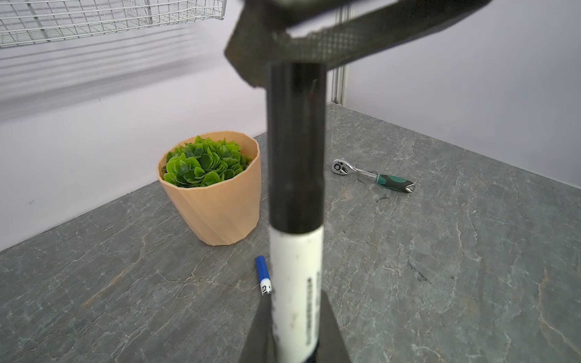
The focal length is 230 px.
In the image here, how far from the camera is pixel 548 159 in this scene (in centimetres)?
46.7

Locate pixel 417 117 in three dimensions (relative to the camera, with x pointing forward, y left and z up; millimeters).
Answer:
(611, -332, 159)

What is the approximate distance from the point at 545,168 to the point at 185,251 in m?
0.694

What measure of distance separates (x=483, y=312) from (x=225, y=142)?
37.9cm

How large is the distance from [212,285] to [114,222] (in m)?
0.233

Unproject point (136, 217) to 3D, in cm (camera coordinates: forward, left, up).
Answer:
(41.1, 27.1, -5.9)

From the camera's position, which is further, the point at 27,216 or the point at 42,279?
the point at 27,216

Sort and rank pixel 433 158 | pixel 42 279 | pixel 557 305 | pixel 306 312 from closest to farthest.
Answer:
pixel 306 312
pixel 557 305
pixel 42 279
pixel 433 158

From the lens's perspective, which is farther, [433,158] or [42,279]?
[433,158]

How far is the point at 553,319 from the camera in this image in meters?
0.262

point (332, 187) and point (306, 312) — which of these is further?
point (332, 187)

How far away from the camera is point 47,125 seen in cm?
37.1

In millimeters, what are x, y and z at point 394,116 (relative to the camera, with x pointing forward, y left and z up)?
(655, -292, 173)

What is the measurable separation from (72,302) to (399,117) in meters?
0.745

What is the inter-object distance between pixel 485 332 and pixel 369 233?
15.8cm

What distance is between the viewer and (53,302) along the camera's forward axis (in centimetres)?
30.4

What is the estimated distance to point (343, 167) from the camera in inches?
18.11

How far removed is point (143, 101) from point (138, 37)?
10.2cm

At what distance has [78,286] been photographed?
0.320 metres

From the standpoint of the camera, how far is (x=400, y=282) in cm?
30.1

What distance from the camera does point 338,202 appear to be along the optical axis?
16.25 inches

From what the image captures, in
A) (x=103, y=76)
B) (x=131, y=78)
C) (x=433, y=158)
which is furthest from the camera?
(x=433, y=158)

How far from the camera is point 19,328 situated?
0.933 ft
